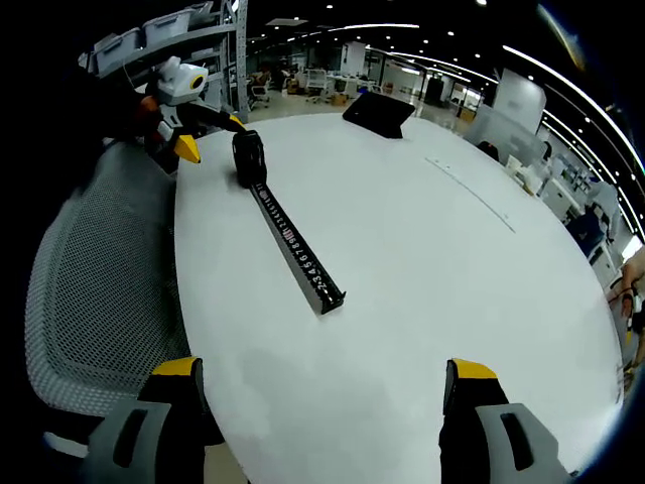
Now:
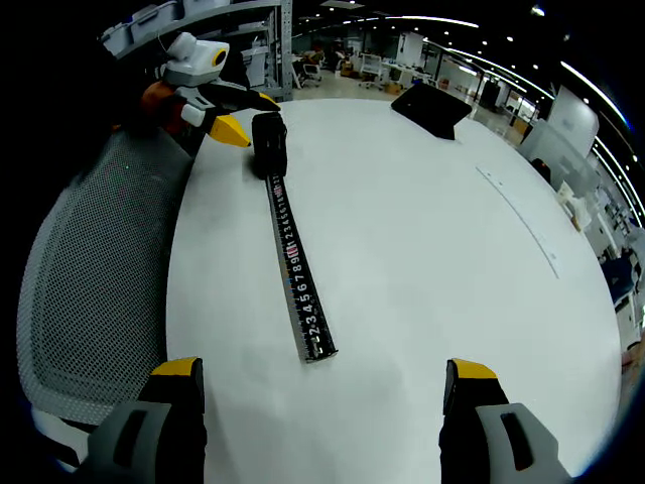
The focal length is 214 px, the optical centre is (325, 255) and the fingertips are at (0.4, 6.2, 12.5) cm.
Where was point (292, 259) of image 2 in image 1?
[294, 251]
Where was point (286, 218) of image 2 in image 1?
[277, 213]
